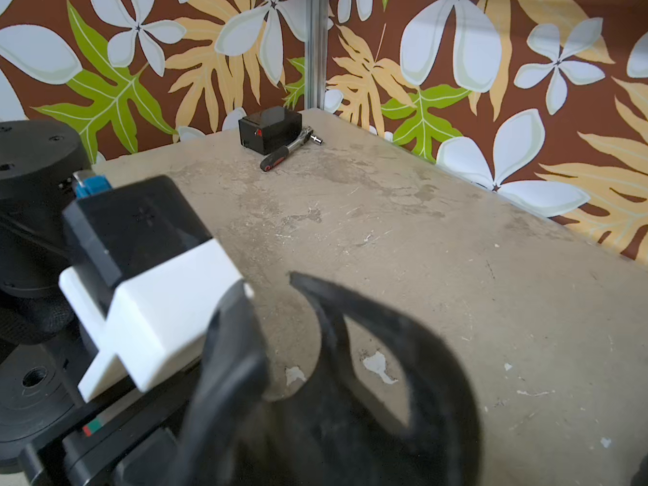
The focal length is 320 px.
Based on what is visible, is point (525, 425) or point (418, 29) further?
point (418, 29)

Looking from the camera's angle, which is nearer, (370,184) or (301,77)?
(370,184)

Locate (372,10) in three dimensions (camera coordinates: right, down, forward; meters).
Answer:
(0.085, -0.400, 0.634)

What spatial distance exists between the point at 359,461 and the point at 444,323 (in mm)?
289

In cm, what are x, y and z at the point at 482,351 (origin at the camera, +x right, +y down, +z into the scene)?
(14.0, 9.1, 30.6)

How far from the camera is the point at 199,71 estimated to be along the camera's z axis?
644 millimetres

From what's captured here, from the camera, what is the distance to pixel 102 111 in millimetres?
568

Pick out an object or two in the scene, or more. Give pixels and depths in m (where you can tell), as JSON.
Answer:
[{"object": "flat disc", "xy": [14, 422], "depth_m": 0.211}, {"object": "microphone clip", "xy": [330, 469]}]

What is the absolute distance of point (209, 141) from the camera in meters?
0.632

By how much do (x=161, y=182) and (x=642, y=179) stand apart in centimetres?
52.3

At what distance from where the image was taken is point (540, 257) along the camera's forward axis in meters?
0.408

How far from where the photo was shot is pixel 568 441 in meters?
0.252

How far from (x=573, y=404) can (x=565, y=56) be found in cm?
37.7

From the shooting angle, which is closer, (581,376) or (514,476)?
(514,476)

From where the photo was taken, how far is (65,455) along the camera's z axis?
0.350 feet

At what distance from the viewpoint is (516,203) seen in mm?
536

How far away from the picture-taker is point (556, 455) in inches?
9.63

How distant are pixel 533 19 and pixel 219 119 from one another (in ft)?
1.847
